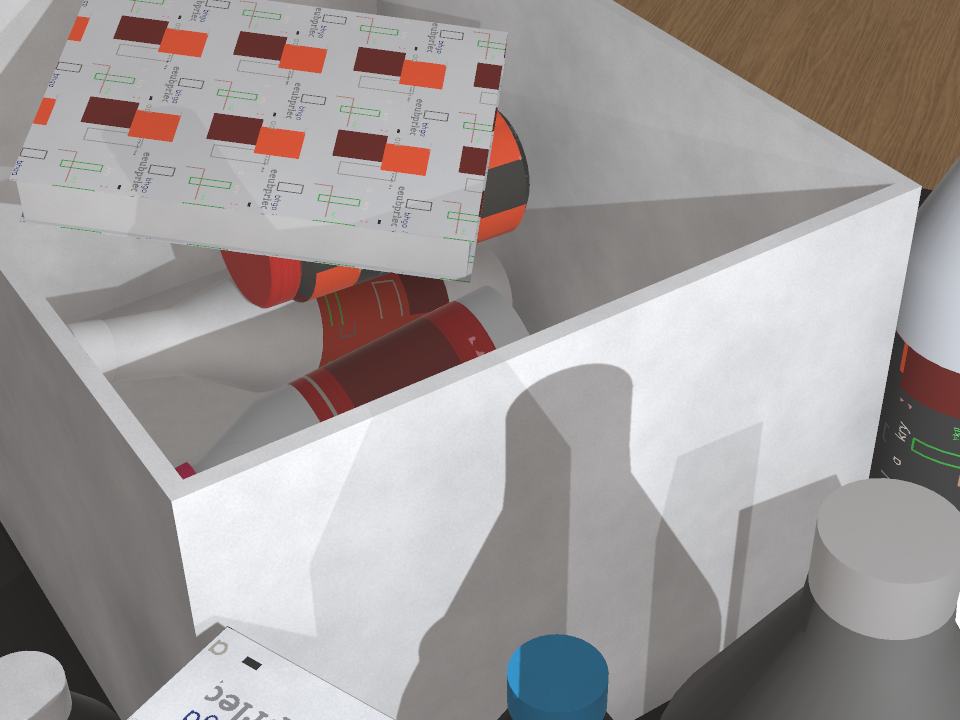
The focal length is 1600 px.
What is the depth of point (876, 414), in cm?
65.4
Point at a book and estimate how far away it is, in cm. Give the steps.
Pixel: (269, 132)
Opposite edges: (43, 97), (489, 157)
Apparent span = √((489 - 43)² + (157 - 97)²) = 450 px
Real span ≈ 19.4 cm
Depth = focal length · real span / apparent span = 1600 · 19.4 / 450 = 69.0 cm
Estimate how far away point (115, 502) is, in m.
0.529
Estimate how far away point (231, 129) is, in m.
0.688
